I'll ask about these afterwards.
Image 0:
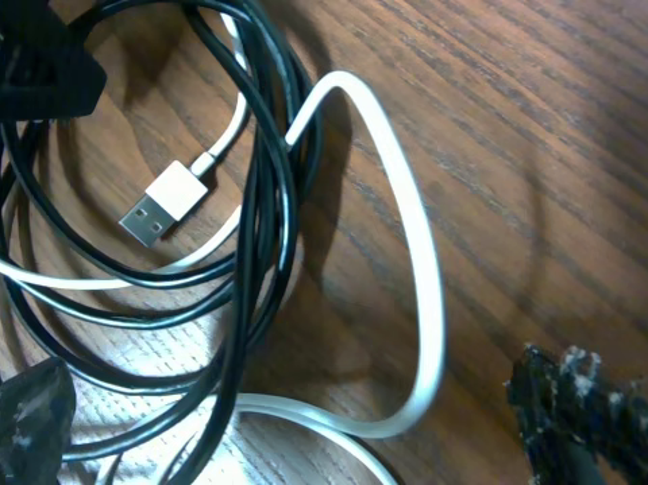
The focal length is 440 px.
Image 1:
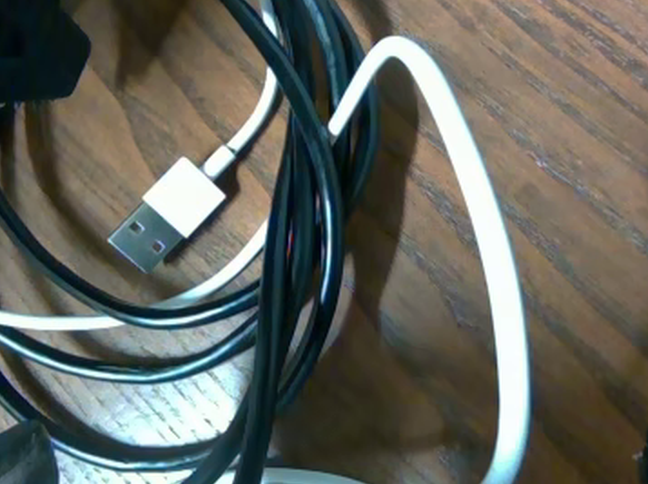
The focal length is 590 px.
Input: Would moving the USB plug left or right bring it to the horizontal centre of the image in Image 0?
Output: Right
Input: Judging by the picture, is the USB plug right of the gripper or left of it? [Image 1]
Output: Left
